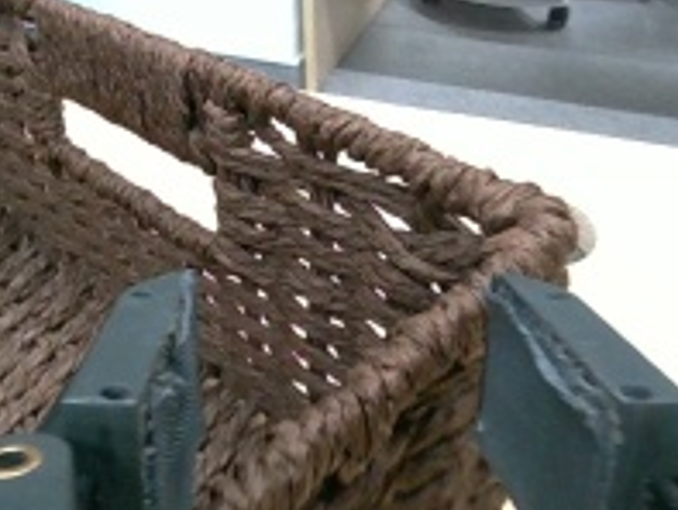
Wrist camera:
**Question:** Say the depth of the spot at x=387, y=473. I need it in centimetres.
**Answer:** 11.2 cm

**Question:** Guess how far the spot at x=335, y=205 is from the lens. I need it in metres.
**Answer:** 0.195 m

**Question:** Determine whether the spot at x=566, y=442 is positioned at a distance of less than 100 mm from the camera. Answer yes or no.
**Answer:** yes

